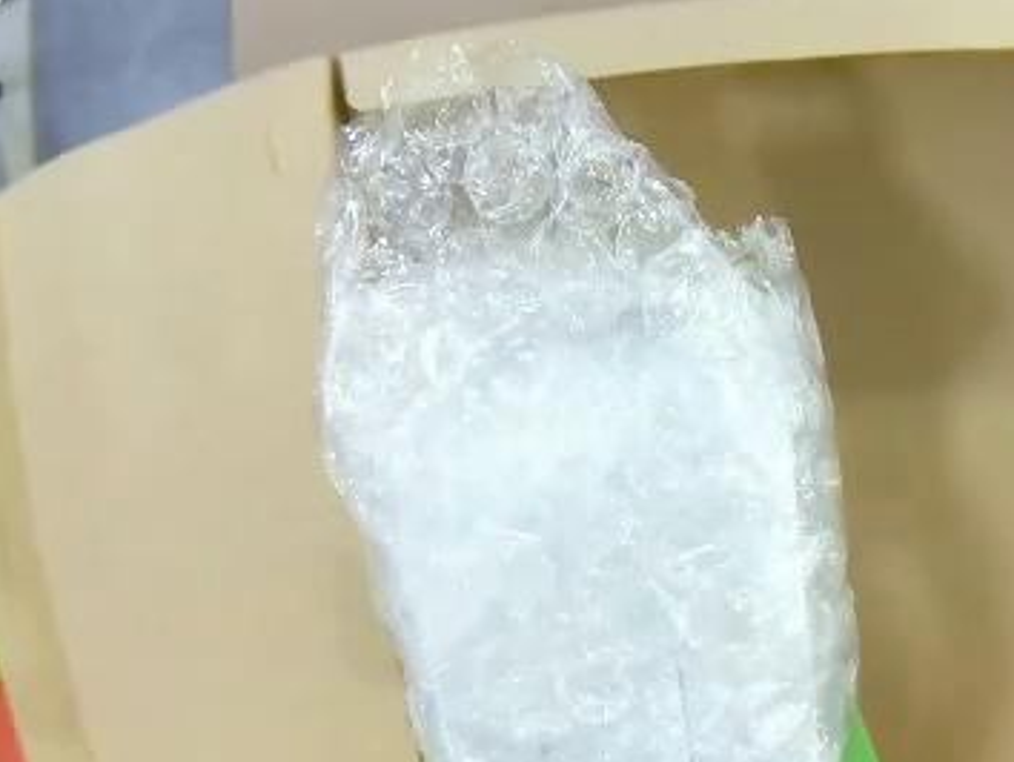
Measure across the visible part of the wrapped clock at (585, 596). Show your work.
Physical size ≈ 5.2 cm
Edges: (388, 623), (842, 562)
Apparent size = √((842 - 388)² + (623 - 562)²) = 458 px
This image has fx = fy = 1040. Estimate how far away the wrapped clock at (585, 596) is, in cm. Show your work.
Depth = focal length · physical size / apparent size = 1040 · 5.2 / 458 = 11.8 cm
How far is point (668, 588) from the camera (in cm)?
11.2
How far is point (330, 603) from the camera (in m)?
0.22
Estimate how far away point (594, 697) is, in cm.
11.5
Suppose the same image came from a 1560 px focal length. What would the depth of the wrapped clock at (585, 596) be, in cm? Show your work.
Depth = focal length · physical size / apparent size = 1560 · 5.2 / 458 = 17.7 cm
